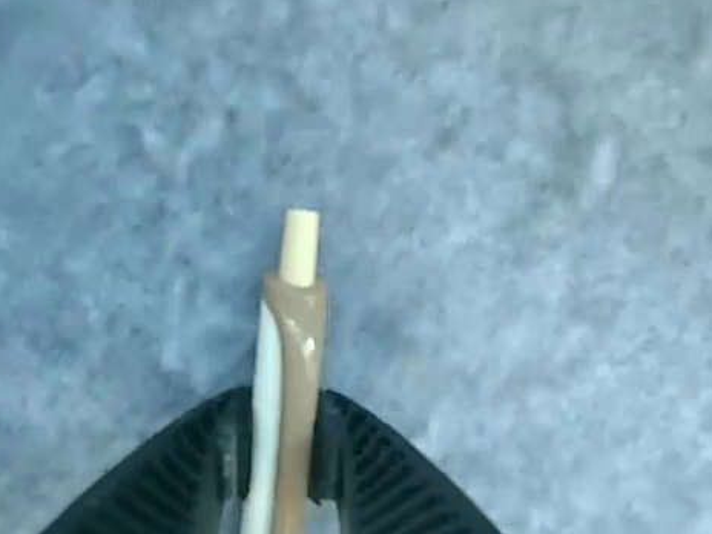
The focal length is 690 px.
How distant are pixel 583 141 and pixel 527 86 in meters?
0.013

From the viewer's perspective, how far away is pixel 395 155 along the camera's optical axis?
114mm

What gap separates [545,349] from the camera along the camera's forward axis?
12.2 centimetres

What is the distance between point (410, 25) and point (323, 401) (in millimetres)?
63

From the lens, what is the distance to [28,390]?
121mm

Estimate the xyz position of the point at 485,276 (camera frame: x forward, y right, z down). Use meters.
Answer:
(0.119, 0.022, 0.002)

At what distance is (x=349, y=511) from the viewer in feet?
0.323

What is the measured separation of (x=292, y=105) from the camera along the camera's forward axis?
112 mm

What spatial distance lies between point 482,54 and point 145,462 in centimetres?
8.2

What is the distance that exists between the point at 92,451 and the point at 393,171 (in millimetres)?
74

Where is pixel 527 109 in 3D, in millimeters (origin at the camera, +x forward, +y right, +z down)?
(114, 28, -25)

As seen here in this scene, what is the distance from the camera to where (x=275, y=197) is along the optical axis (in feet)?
0.378

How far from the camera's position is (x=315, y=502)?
0.116 meters

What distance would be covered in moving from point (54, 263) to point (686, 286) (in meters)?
0.108

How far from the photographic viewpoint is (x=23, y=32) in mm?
108

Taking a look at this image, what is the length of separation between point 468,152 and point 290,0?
0.037 m

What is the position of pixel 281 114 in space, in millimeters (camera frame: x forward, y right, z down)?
(112, -12, -25)

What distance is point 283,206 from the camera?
11.6 centimetres
